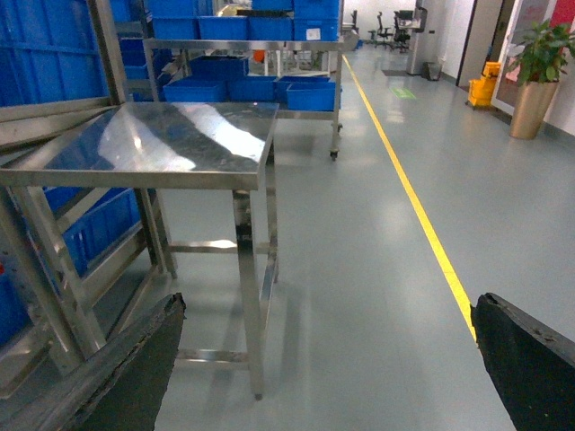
How much farther into the scene does pixel (68, 315) lie than pixel (113, 377)? I need it in cm. Leave out the unit. 89.6
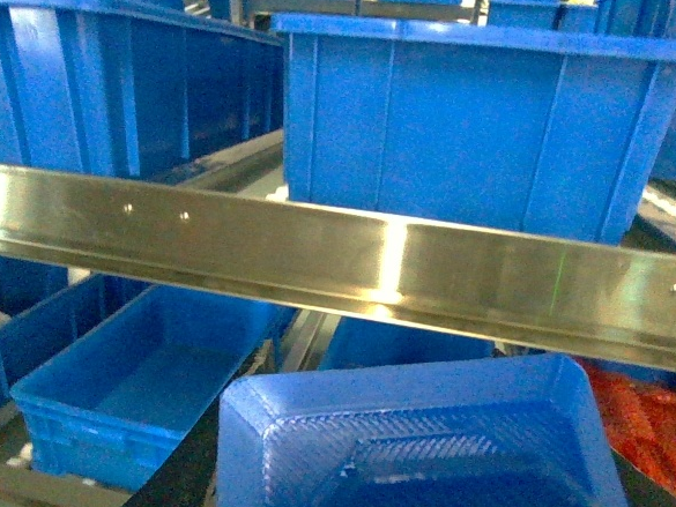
How much farther into the scene does pixel (134, 202) lie than pixel (239, 408)? I need it in cm. Leave out the unit. 35.6
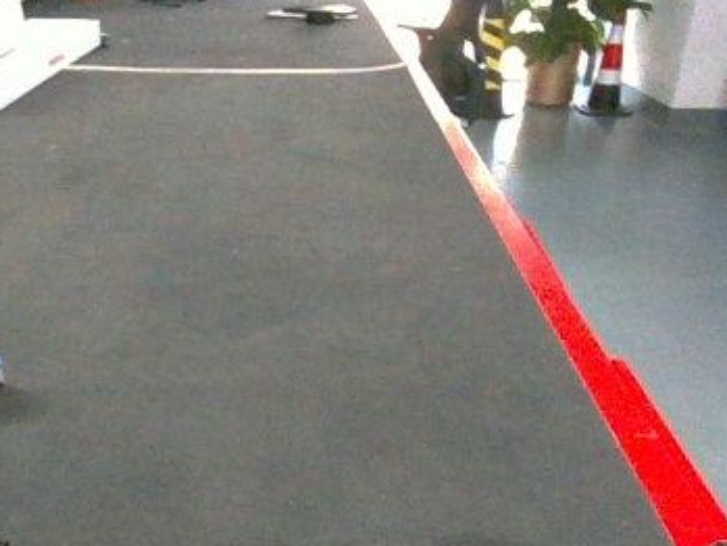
How much farther into the scene does pixel (388, 51) lie than pixel (92, 94)? I need it in cm. Leave out the unit. 38.7
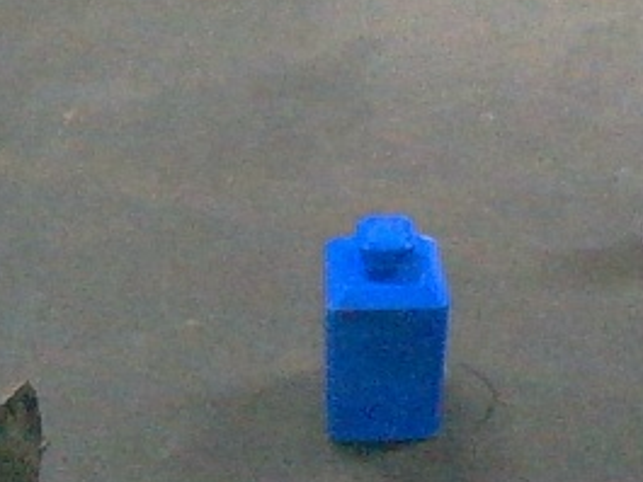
How much farther into the scene does pixel (129, 30) lie than pixel (377, 156)? I need it in cm. Leave out the unit. 19.1
